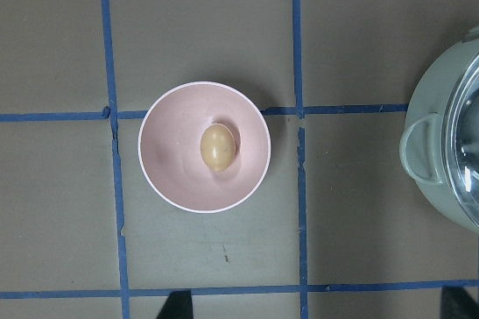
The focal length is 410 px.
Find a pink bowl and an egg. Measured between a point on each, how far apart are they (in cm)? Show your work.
Pink bowl: pixel (176, 122), depth: about 50.4 cm
Egg: pixel (216, 139), depth: about 48.8 cm
Gap in the image plane: about 5.7 cm
Depth gap = 50.4 - 48.8 = 1.6 cm
Total distance = sqrt(gap in the image plane^2 + depth gap^2) = sqrt(5.7^2 + 1.6^2) = 5.9 cm
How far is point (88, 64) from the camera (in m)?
0.515
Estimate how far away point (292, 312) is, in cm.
54.8
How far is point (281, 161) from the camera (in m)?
0.529
